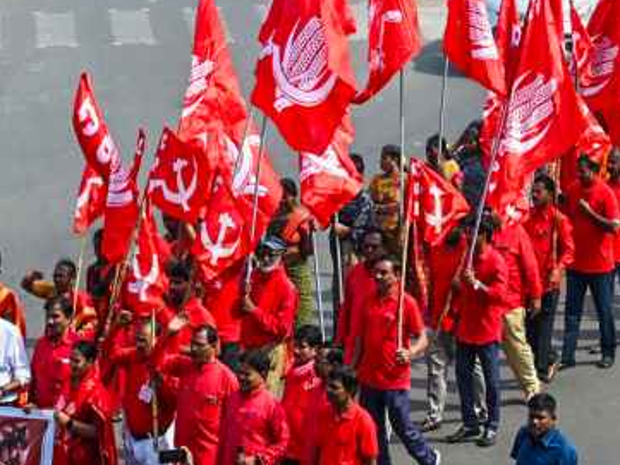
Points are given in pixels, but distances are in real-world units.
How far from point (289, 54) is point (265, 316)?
1.60 meters

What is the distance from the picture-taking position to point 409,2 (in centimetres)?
1557

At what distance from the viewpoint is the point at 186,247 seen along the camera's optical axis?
15.7 metres

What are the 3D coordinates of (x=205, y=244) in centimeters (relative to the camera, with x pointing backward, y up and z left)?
(-1463, -7, 62)

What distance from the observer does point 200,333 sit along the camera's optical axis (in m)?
12.6

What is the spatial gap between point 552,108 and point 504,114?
1.20 feet

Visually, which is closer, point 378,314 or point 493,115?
point 378,314

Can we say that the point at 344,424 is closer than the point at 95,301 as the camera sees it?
Yes

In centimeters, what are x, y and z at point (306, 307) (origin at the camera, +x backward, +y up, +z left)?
(-1595, -49, 2)

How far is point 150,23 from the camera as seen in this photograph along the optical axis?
91.9ft

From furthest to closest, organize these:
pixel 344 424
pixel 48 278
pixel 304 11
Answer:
pixel 48 278 > pixel 304 11 > pixel 344 424

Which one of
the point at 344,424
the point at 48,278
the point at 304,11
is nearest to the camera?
the point at 344,424

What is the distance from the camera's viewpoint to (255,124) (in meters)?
15.7

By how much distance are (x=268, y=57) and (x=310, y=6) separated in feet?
1.31

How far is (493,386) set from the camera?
14.8 metres

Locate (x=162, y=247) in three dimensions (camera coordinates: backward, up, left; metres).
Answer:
(-14.60, -0.09, 0.88)

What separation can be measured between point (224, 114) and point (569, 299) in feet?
9.33

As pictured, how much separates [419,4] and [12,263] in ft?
36.6

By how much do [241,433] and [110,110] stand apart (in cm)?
1191

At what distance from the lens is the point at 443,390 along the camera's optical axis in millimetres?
15507

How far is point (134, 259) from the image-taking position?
45.2 ft

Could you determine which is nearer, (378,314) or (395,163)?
(378,314)

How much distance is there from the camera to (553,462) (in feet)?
37.2
